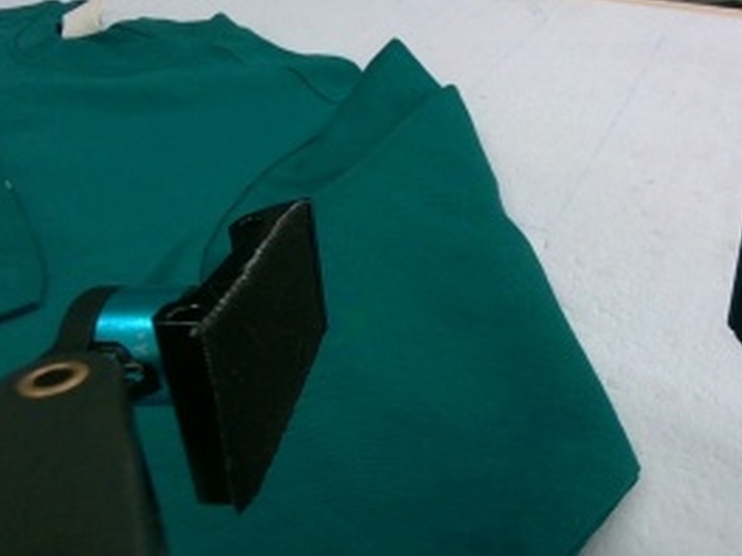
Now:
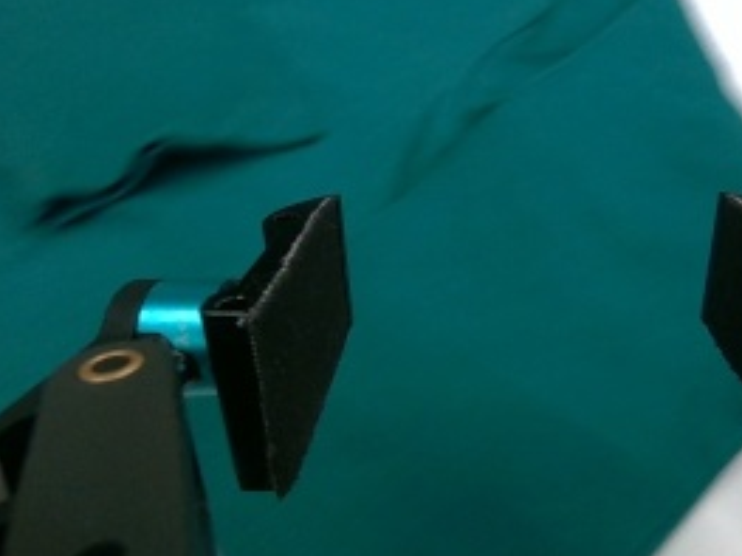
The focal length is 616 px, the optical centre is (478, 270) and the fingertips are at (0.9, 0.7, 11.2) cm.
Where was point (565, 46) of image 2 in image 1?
[339, 166]
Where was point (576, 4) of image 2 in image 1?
[351, 120]
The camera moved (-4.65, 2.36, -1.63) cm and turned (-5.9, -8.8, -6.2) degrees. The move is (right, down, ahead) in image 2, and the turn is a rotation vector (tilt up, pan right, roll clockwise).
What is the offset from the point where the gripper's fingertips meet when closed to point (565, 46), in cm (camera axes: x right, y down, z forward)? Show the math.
Same point in image 1: (339, 166)
Lens distortion: small
With the camera's turn undone = (339, 166) rotated by (5.9, 8.8, 6.2) degrees = (449, 93)
Shift in x = 449 − 565 = -116 px
Pixels from centre = 449 − 478 = -29 px
Depth = (focal length × move right − pixels from centre × move ahead) / shift = (616 × (-4.65) − (-29) × (-1.63)) / (-116) = (-2864.4 − 47.27) / (-116) = -2911.67 / (-116) = 25.1 cm
Right of the camera = (x − centre x) × depth / focal length = (565 − 478) × 25.1 / 616 = 3.5 cm
Down from the camera = (y − centre y) × depth / focal length = (46 − 270) × 25.1 / 616 = -9.1 cm
Offset = (right, down, depth) − fingertips = (3.5, -9.1, 25.1) − (0.9, 0.7, 11.2) = (2.6, -9.8, 13.9) cm
Between the fingers? no
